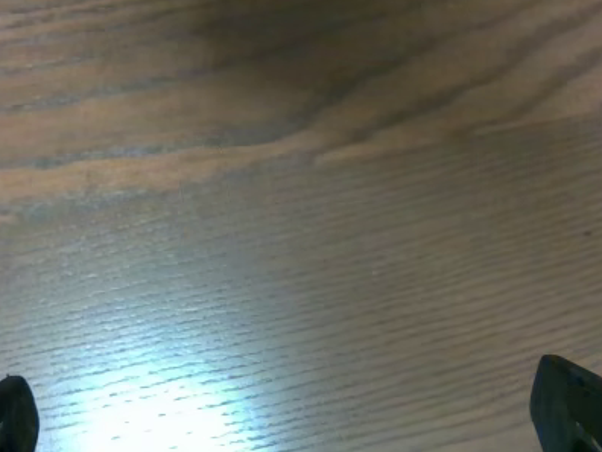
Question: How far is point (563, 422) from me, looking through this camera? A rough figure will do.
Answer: approx. 88 mm

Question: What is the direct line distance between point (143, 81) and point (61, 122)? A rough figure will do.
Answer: approx. 41 mm

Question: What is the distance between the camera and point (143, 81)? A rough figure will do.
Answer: approx. 215 mm

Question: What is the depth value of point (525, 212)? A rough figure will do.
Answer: approx. 246 mm

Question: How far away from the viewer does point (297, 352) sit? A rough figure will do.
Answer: approx. 235 mm

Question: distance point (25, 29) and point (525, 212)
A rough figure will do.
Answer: approx. 245 mm

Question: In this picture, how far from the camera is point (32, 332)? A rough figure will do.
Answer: approx. 216 mm

